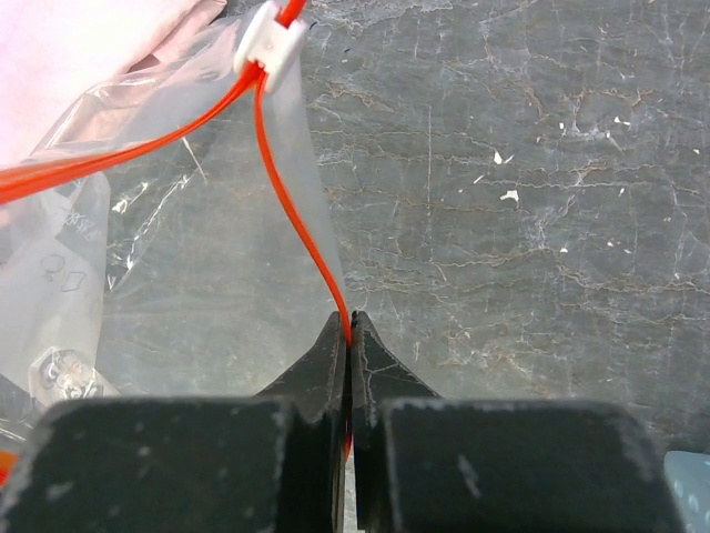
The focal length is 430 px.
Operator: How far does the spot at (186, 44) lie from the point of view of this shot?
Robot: Close to 30.3 cm.
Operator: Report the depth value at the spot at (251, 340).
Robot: That's 30.2 cm.
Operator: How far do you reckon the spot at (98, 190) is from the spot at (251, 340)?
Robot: Straight line: 16.3 cm.
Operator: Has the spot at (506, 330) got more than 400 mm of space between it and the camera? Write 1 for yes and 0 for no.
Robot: 0
